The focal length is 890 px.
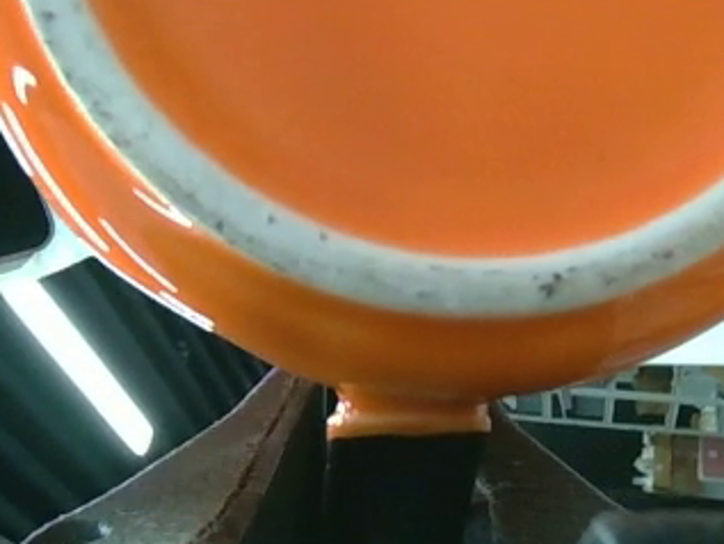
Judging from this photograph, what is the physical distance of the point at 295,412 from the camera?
0.113 m

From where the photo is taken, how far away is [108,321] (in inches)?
135.73

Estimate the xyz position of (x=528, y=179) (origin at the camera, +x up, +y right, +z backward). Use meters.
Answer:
(0.009, 0.015, -0.081)

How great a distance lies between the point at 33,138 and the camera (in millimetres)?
82

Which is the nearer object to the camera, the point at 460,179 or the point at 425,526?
the point at 460,179

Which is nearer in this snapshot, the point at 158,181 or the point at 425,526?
the point at 158,181

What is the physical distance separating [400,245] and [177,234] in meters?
0.019

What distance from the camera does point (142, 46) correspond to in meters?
0.079

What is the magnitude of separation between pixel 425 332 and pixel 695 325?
26mm

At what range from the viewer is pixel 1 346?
3.028 meters

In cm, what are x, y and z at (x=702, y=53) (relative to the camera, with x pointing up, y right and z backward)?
(2.1, 3.2, -8.2)

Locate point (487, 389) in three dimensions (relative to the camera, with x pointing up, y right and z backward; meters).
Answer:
(-0.011, 0.012, -0.085)

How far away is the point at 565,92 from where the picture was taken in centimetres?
8.2

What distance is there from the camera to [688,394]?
5.119 m

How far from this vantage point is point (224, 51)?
3.19 inches

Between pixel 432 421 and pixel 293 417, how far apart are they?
0.024 m

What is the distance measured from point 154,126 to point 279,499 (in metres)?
0.043

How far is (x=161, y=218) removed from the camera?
7.8 cm

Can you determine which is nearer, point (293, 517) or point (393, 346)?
point (393, 346)

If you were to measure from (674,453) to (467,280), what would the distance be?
532.4cm

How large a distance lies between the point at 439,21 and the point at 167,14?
25mm
